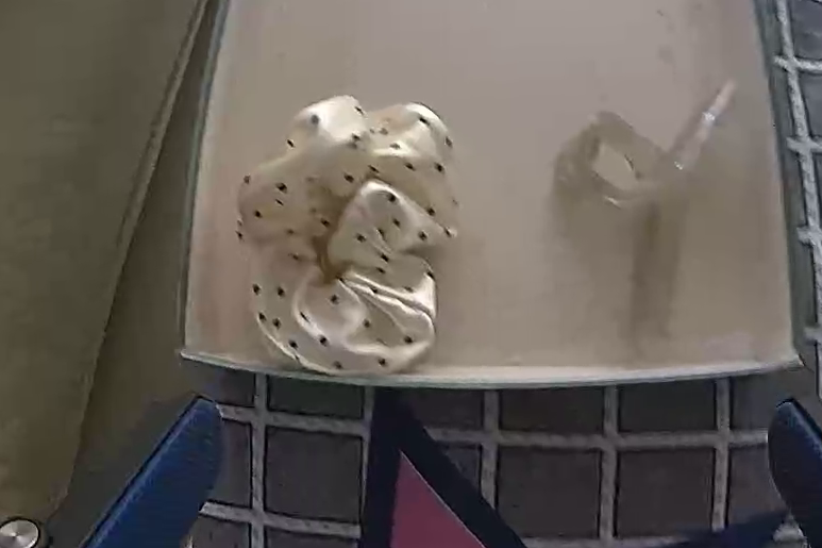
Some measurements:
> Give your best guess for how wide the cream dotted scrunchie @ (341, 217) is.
Approx. 7.1 centimeters.
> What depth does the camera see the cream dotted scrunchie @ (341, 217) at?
Approx. 21.3 centimeters.
